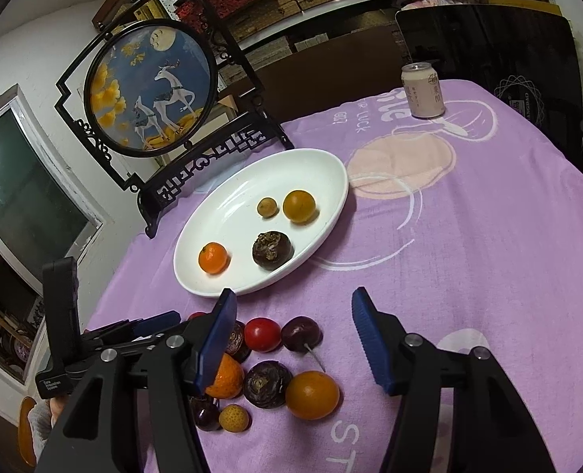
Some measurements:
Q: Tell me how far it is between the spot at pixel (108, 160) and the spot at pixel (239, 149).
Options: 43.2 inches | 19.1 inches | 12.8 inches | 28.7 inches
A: 12.8 inches
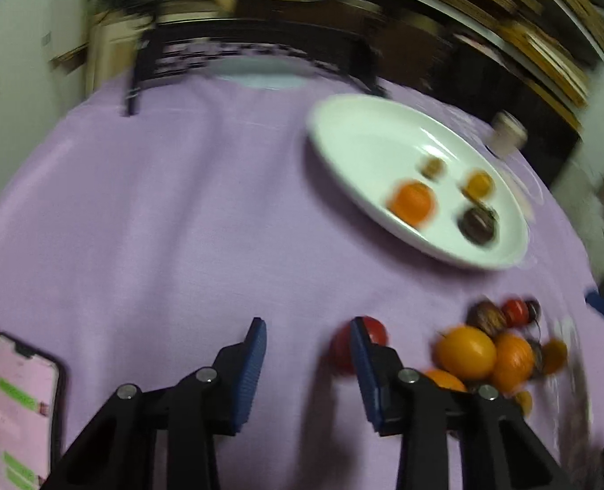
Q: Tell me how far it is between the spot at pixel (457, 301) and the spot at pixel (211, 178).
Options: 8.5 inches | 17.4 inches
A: 8.5 inches
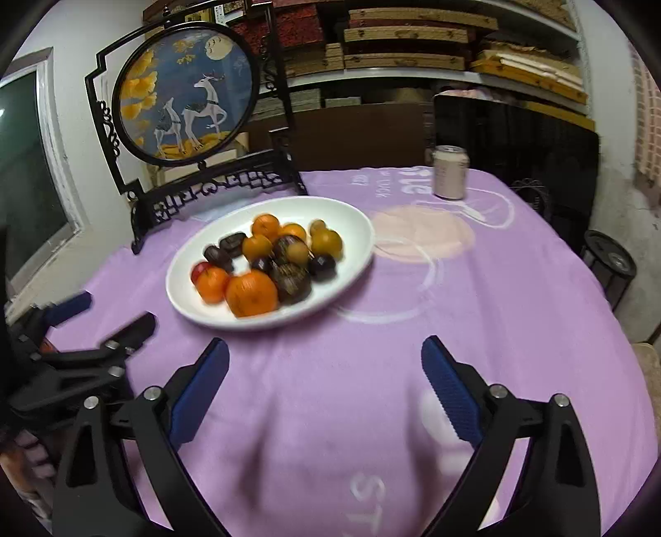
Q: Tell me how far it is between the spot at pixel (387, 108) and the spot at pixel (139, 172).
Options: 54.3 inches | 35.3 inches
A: 54.3 inches
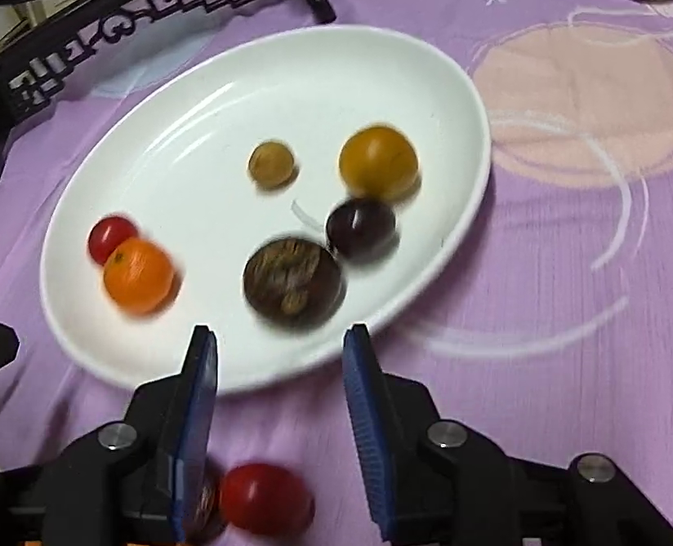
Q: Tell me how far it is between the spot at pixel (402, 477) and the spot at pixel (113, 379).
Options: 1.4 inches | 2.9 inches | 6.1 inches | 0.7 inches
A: 6.1 inches
